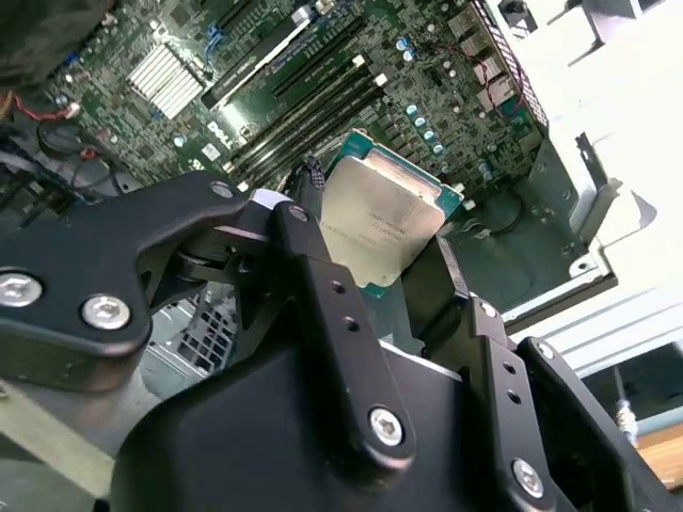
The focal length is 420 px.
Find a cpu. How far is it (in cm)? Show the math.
Position in the image: (381, 219)
Edge pixels: (325, 182), (422, 249)
Span in pixels = sqrt((422 - 325)**2 + (249 - 182)**2) = 118 px
True span ~ 4.4 cm
Distance from the camera = focal length * true span / span in pixels = 420 * 4.4 / 118 = 15.7 cm
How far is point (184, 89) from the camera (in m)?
0.34
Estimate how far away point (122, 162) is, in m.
0.38
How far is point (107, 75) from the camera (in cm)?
33.9
